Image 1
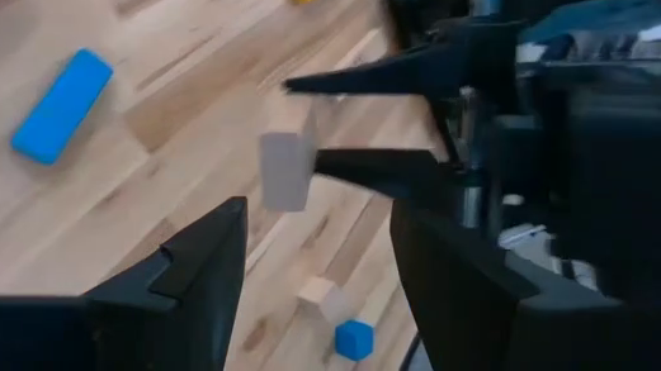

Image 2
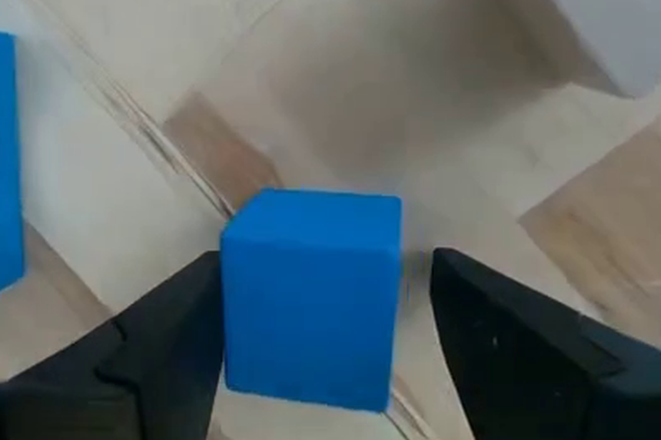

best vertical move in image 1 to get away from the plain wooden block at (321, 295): up
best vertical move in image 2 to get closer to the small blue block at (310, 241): up
